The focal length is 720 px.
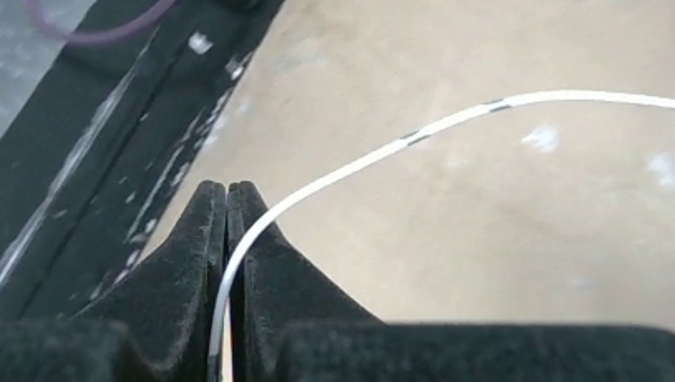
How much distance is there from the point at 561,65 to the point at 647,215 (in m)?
0.10

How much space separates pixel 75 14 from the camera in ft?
1.45

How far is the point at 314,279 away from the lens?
0.10 m

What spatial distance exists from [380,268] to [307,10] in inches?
6.72

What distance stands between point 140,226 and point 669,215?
0.995 feet

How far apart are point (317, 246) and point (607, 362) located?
1.267ft

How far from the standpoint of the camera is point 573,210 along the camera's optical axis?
1.440 feet

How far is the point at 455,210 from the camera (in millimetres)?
433

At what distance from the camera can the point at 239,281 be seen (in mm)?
98

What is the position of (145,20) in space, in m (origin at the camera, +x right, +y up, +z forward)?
(-0.123, 0.109, 0.443)

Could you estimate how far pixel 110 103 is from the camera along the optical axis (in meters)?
0.43

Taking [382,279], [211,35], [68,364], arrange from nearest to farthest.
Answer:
[68,364] < [382,279] < [211,35]

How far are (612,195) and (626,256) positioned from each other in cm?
3.6

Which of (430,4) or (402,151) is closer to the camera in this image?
(402,151)

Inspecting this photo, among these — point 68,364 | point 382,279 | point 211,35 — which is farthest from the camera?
point 211,35

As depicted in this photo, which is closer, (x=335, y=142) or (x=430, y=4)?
(x=335, y=142)

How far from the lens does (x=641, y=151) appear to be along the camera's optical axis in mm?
452

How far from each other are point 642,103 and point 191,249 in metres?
0.41

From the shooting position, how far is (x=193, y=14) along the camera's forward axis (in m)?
0.45

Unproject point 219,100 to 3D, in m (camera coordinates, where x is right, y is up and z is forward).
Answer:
(-0.073, 0.056, 0.438)

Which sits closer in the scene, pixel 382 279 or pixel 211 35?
pixel 382 279

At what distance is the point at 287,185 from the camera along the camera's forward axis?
430 millimetres

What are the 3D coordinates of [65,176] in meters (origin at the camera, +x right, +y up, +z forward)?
(-0.162, 0.008, 0.412)
